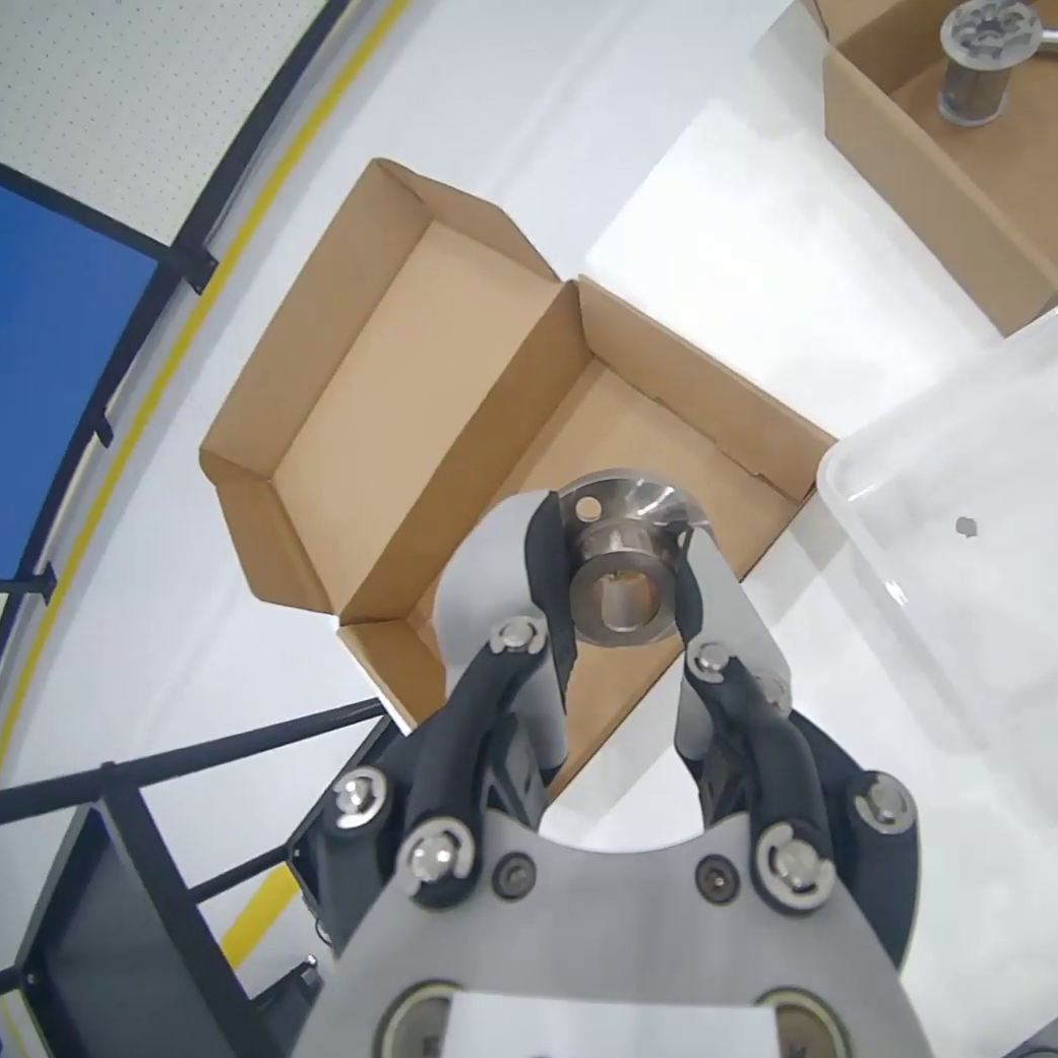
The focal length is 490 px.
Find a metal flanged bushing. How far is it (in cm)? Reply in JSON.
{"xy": [625, 519], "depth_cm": 13.6}
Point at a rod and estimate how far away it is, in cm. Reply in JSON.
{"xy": [178, 761], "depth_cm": 39.9}
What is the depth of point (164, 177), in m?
1.10
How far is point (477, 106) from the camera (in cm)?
112.1
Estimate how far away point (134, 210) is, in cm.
110.8
